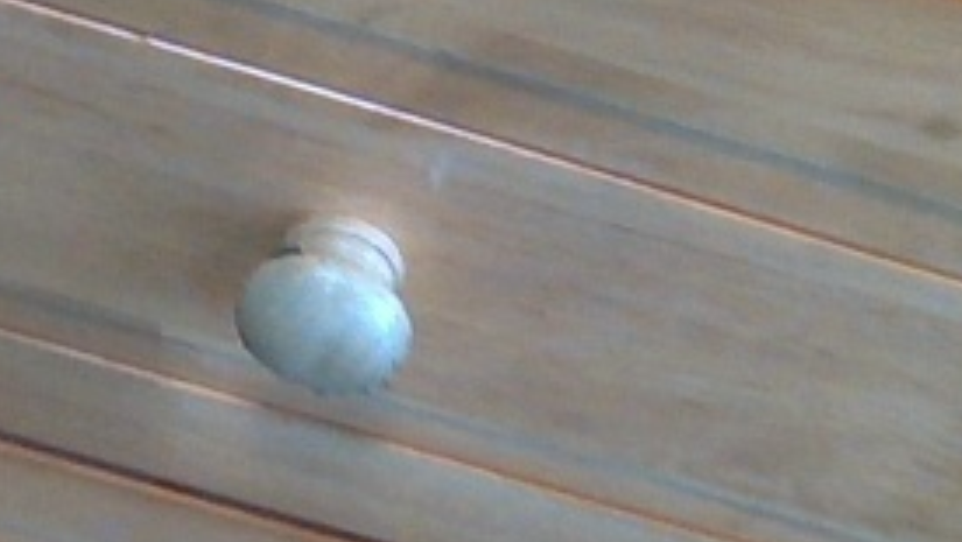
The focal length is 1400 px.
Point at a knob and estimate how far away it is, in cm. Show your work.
Location: (323, 316)
Endpoints: (294, 384), (373, 227)
Apparent span = √((373 − 294)² + (384 − 227)²) = 176 px
Physical span ≈ 2.5 cm
Distance from the camera = focal length × physical span / apparent span = 1400 × 2.5 / 176 = 19.9 cm
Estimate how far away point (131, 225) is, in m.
0.213
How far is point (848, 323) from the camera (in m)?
0.198
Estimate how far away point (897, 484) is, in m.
0.222
